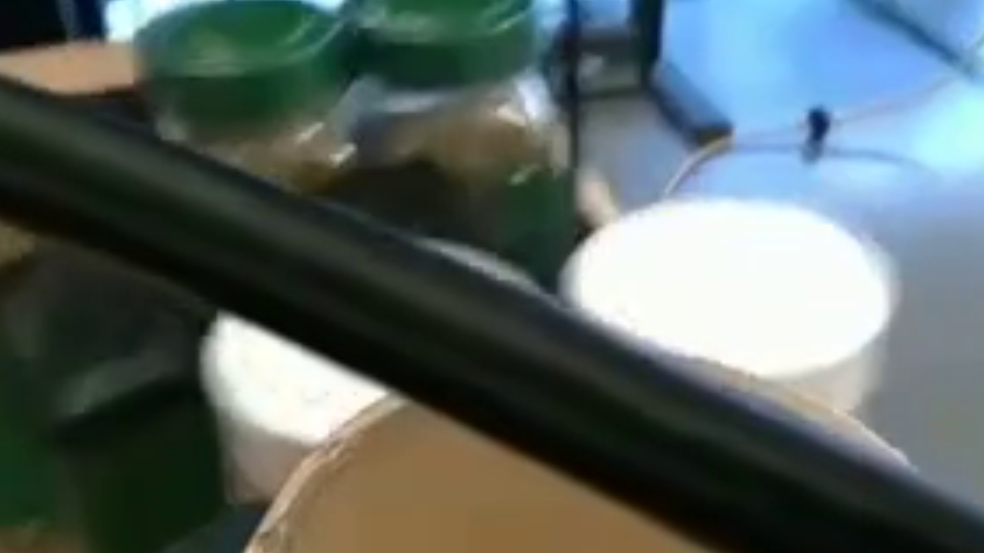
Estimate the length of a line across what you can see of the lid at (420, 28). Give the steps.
True size ≈ 4.0 cm
Endpoints: (351, 28), (537, 28)
Apparent size = 537 − 351 = 186 px
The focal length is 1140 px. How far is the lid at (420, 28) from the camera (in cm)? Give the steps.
Depth = focal length × true size ÷ apparent size = 1140 × 4.0 ÷ 186 = 24.5 cm
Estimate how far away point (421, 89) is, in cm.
24.1
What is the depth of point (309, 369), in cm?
15.1
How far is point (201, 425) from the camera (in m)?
0.199
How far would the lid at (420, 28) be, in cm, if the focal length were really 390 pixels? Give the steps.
Depth = focal length × true size ÷ apparent size = 390 × 4.0 ÷ 186 = 8.4 cm
